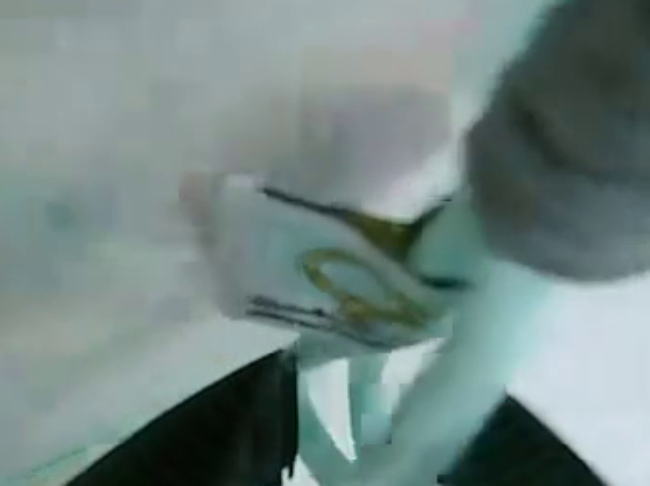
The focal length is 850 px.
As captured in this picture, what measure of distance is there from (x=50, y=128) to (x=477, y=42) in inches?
5.38

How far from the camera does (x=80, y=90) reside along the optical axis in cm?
24.4

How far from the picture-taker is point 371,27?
273 millimetres

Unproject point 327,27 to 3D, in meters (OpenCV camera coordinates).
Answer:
(0.001, -0.068, 0.270)

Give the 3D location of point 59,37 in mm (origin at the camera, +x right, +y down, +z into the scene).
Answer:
(-76, -60, 249)

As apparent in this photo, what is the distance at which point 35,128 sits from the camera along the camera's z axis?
0.777 ft

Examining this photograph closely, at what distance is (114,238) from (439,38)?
0.12 metres

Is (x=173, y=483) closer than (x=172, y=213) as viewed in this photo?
Yes

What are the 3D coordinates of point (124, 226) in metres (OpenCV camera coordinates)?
(-0.054, -0.004, 0.231)

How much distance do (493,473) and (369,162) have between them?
0.521 feet

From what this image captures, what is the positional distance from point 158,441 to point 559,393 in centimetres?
15.5

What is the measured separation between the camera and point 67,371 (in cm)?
21.4

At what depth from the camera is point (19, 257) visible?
222 millimetres

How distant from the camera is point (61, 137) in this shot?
237 mm

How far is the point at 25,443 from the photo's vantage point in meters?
0.20

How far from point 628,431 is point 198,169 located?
0.14m

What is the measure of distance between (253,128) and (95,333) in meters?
0.07

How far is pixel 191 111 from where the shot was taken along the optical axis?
0.25 metres

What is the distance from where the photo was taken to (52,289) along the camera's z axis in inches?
8.69
